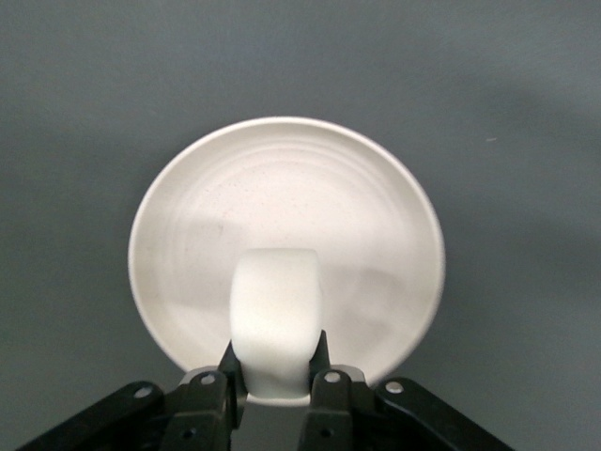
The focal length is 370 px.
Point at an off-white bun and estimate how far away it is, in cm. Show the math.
Pixel: (275, 315)
Opposite edges: (275, 249), (275, 401)
Size in pixels = 401 - 249 = 152 px
Real size ≈ 5.8 cm
Distance from the camera = focal length · real size / size in pixels = 370 · 5.8 / 152 = 14.1 cm
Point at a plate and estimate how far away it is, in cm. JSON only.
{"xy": [376, 216], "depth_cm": 24.3}
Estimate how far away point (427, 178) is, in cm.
24.1
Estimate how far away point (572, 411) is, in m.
0.301
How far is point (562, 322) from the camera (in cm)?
27.6
